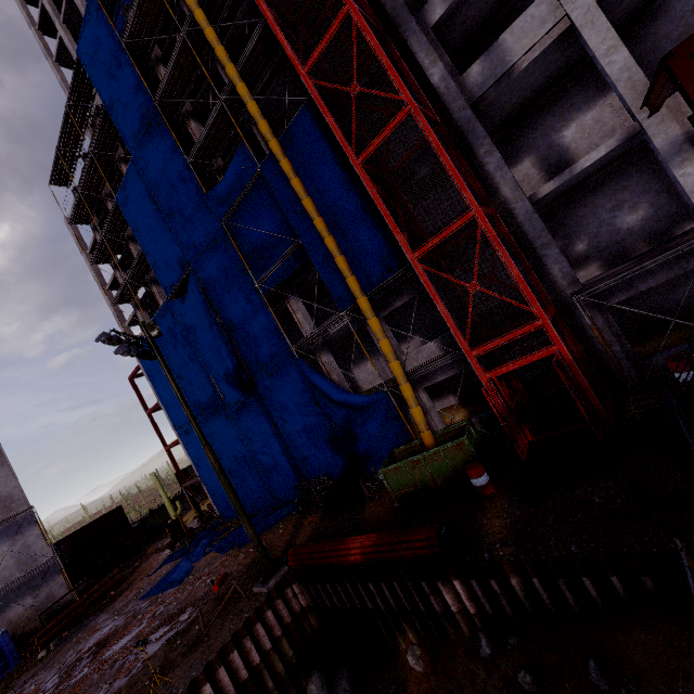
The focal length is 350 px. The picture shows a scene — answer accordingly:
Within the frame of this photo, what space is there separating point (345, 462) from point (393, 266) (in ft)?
34.4

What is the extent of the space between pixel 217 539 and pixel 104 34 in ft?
105

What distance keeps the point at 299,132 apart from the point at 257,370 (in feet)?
40.5

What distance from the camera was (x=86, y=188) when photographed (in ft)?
88.9

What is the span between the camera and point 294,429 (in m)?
20.0

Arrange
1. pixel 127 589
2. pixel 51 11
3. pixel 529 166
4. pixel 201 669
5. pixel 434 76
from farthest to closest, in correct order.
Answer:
1. pixel 51 11
2. pixel 127 589
3. pixel 529 166
4. pixel 434 76
5. pixel 201 669

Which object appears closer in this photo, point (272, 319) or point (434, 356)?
point (434, 356)

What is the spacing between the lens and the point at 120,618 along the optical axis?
1873 cm

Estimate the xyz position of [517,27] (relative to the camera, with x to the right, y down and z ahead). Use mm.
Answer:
(5649, -10562, 11477)

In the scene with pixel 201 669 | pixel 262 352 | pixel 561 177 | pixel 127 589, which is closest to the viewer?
pixel 201 669

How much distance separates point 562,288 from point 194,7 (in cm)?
1992

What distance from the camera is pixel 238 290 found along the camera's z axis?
19547 mm

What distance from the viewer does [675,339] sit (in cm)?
1316

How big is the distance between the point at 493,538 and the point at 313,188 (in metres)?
14.4

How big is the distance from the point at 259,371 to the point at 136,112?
17.0m

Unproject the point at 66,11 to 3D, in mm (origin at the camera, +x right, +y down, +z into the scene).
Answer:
(-26102, -31252, 32312)

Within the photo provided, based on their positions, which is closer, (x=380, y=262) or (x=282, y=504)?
(x=380, y=262)

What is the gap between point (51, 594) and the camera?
2491 centimetres

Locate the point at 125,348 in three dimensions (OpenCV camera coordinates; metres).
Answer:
(-8.23, 0.06, 12.88)

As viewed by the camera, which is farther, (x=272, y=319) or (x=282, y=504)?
(x=282, y=504)

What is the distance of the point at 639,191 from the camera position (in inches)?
543

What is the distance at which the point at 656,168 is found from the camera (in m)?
13.4

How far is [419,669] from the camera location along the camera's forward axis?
9539mm
